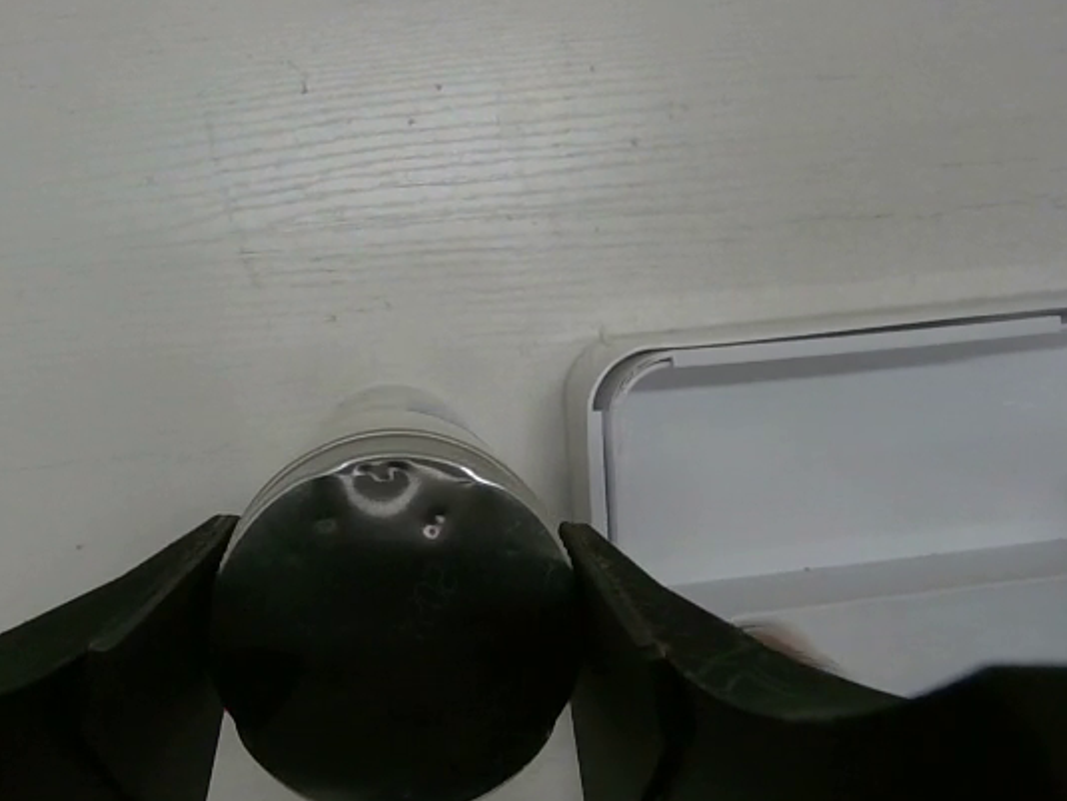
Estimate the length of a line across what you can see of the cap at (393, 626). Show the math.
True span: about 5.6 cm
Opposite edges: (258, 762), (528, 492)
Span in pixels = sqrt((528 - 258)^2 + (762 - 492)^2) = 382 px
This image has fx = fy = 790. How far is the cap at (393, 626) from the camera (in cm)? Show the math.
Depth = focal length * true span / span in pixels = 790 * 5.6 / 382 = 11.6 cm
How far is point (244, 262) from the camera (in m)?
0.26
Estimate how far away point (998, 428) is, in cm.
26.7
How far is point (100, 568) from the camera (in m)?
0.27
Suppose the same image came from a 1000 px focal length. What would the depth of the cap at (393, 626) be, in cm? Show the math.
Depth = focal length * true span / span in pixels = 1000 * 5.6 / 382 = 14.7 cm
